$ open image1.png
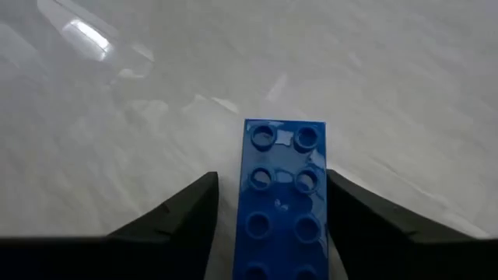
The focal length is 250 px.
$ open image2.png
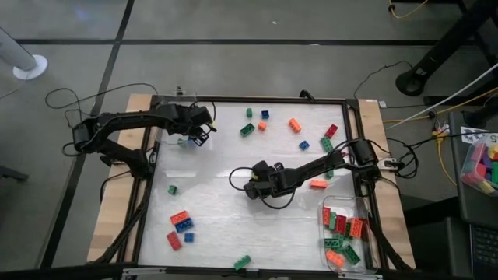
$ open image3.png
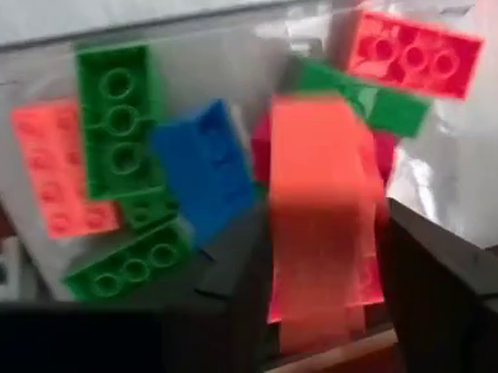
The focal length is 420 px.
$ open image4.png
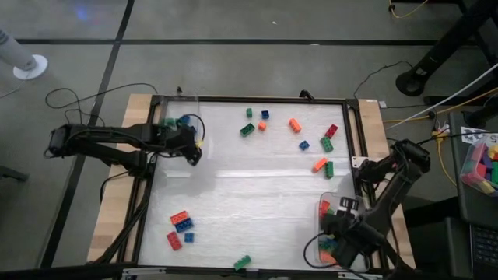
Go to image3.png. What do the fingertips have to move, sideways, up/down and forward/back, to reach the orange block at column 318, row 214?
Left: 5 mm, up: 10 mm, back: 17 mm.
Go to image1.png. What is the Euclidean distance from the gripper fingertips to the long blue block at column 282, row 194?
23 mm.
